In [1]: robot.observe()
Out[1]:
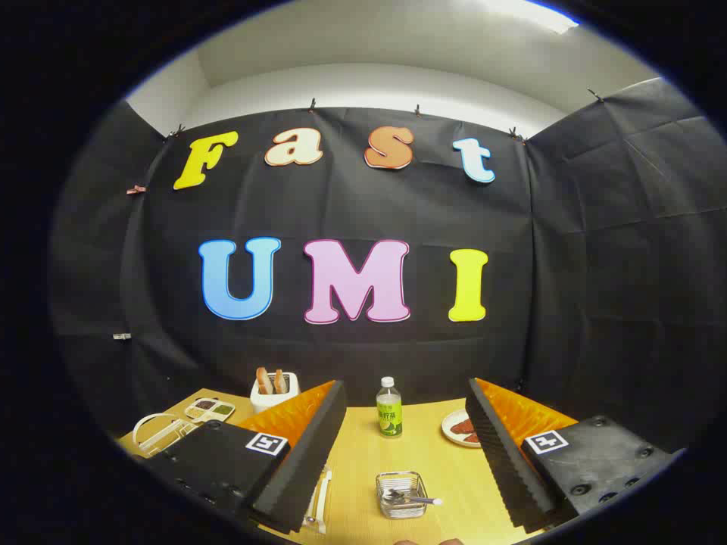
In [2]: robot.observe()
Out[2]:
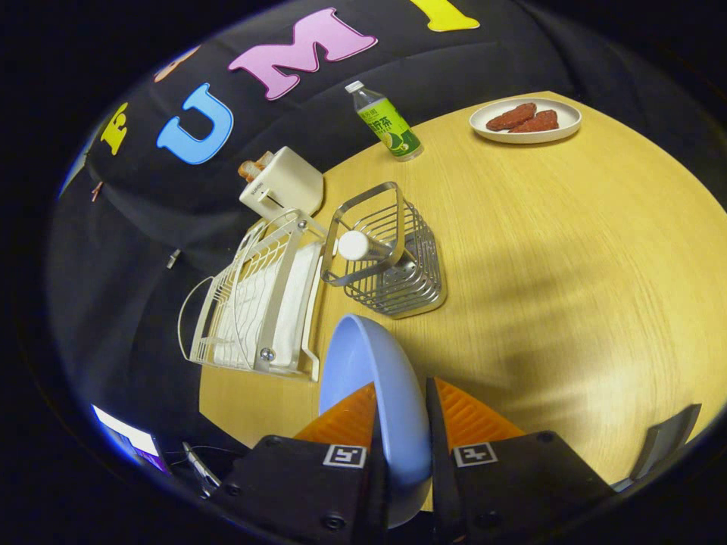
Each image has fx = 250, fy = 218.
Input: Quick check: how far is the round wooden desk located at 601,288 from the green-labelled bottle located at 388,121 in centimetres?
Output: ~41.8 centimetres
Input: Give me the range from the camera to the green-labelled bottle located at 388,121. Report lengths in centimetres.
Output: ~35.4 centimetres
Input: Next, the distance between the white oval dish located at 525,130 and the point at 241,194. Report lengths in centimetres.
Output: ~55.0 centimetres
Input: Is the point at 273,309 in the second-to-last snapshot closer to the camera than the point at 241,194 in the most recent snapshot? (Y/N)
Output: N
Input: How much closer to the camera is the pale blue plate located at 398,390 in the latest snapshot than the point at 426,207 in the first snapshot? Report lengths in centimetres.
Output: 76.6 centimetres
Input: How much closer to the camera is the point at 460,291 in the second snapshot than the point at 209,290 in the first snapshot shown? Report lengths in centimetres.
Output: 54.3 centimetres
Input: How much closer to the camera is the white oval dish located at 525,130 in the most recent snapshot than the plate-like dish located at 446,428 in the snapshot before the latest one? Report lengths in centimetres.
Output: 25.1 centimetres
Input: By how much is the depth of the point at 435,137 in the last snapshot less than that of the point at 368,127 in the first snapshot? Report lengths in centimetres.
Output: 44.8 centimetres
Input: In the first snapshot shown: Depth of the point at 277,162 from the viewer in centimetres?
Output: ~84.3 centimetres
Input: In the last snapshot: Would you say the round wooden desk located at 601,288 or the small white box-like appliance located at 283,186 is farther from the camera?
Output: the small white box-like appliance
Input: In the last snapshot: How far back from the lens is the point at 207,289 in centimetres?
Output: ~103.5 centimetres
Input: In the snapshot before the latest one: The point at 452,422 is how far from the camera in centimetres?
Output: ~52.9 centimetres
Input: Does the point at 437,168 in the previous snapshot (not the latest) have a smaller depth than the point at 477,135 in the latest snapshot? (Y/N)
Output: N
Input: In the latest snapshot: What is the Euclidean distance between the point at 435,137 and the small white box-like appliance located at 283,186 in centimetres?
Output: ~33.0 centimetres
